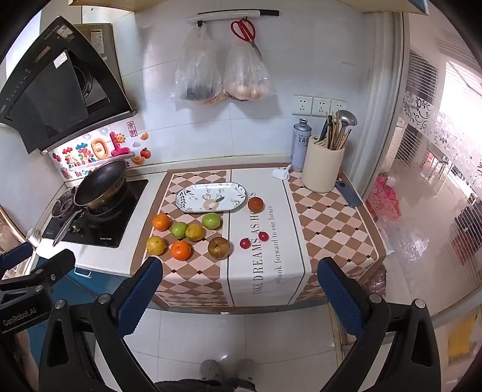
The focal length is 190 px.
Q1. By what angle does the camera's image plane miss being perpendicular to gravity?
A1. 47°.

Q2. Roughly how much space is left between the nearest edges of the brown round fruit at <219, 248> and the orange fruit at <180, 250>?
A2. 6 cm.

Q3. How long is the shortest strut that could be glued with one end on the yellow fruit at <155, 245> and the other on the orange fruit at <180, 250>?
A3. 3 cm.

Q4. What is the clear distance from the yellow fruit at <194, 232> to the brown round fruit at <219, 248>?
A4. 6 cm.

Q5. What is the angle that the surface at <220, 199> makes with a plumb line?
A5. 89°.

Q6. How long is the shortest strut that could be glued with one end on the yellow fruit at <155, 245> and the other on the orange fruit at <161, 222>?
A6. 6 cm.

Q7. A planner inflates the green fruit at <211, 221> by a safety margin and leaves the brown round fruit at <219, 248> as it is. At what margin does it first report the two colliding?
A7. 7 cm.

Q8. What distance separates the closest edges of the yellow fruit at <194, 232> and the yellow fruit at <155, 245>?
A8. 8 cm.

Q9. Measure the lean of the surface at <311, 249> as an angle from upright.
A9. 90°.

